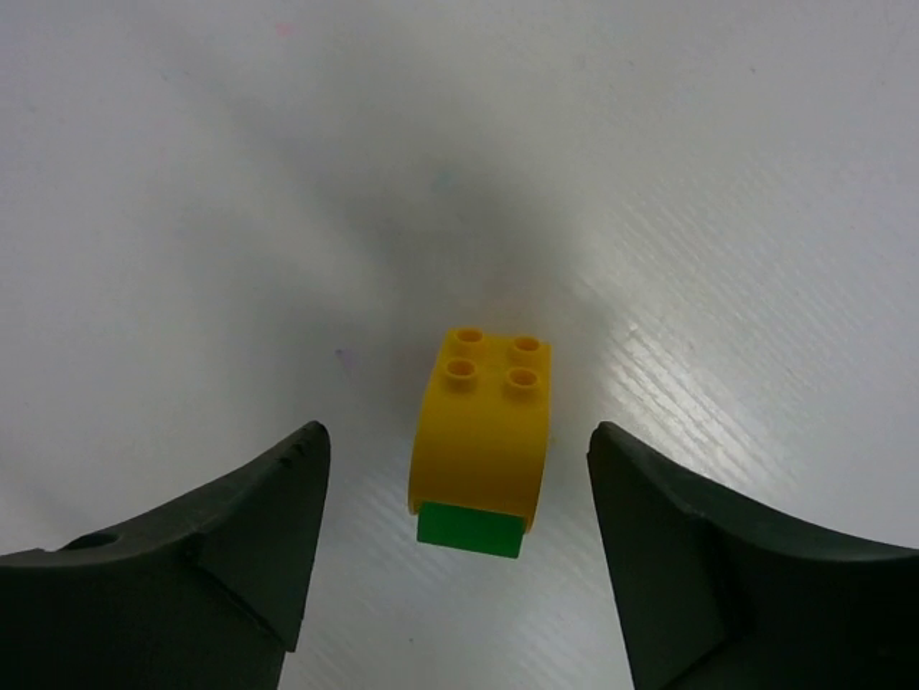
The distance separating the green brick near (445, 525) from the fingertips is 2 cm.
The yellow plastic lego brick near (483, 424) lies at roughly 13 cm from the camera.
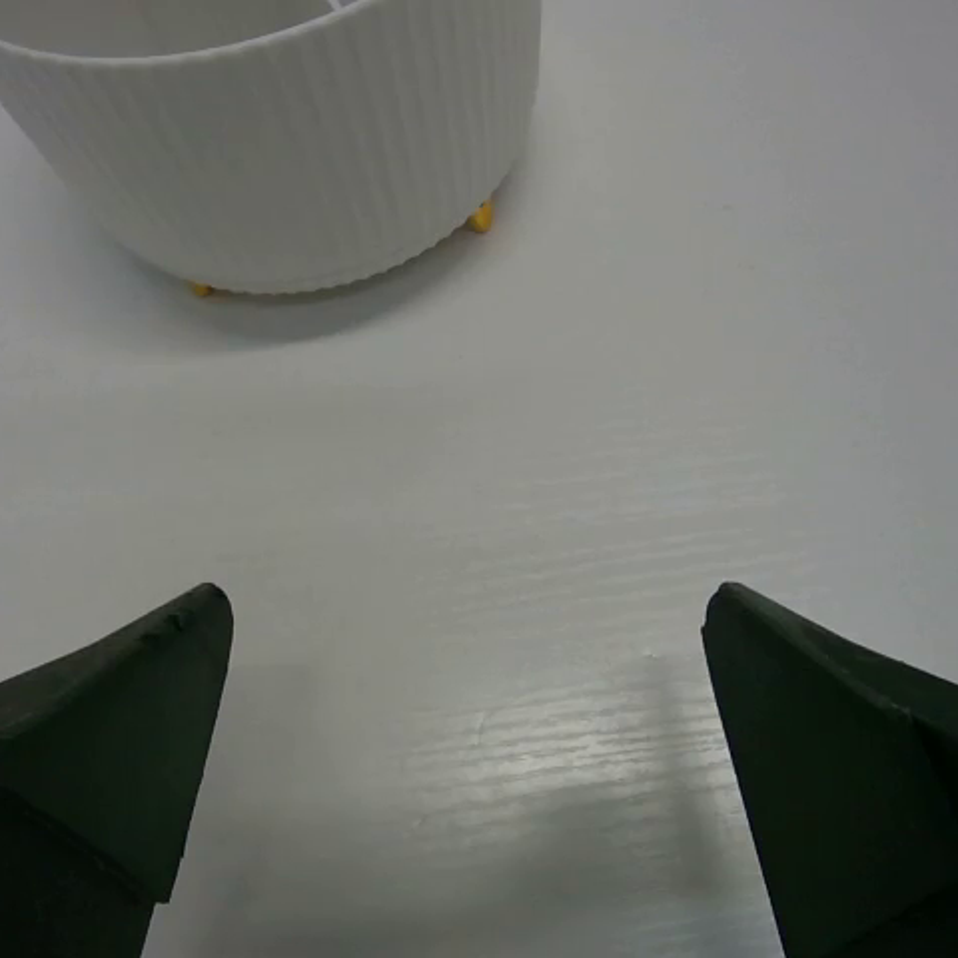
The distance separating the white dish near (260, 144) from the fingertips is 11 cm.
